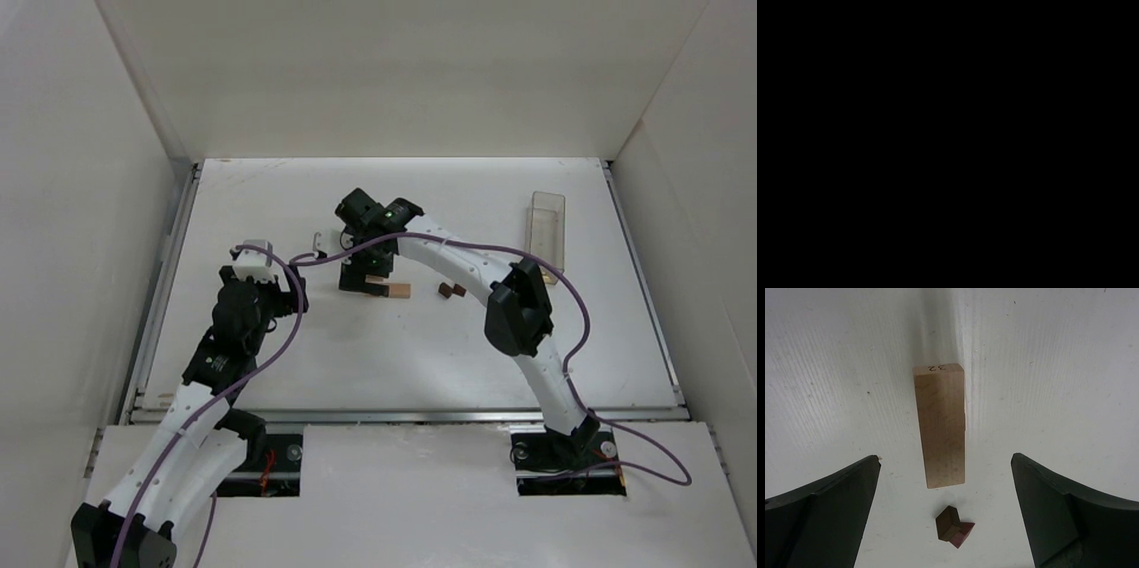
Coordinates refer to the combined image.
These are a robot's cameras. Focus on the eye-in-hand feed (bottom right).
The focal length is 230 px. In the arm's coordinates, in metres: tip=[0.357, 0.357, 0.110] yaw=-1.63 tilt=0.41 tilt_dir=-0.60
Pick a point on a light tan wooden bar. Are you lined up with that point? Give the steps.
Light tan wooden bar: pixel (939, 429)
Spot straight below the gripper: (945, 459)
Error right in the image: about -0.004 m
Error up in the image: about 0.030 m
Image right, in the arm's axes = (cos(yaw), sin(yaw)) = (cos(-1.63), sin(-1.63)) = (-0.059, -0.998)
Image up, in the arm's axes = (-sin(yaw), cos(yaw)) = (0.998, -0.059)
Move = error right * image right + error up * image up = -0.004 * (-0.059, -0.998) + 0.030 * (0.998, -0.059) = (0.030, 0.002) m
Target = tip + move = (0.357, 0.357) + (0.030, 0.002) = (0.387, 0.359) m
Length of the move = sqrt(0.030^2 + 0.002^2) = 0.030 m
Lined up (within 0.02 m)? 0.030 >= 0.02, so no
